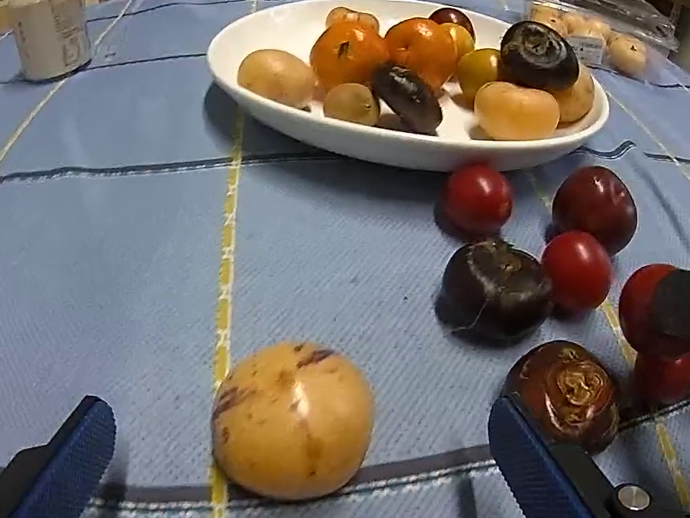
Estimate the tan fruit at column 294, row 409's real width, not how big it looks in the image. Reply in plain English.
Around 4.2 cm, I'd say.
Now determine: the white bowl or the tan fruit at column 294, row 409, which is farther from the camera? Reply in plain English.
the white bowl
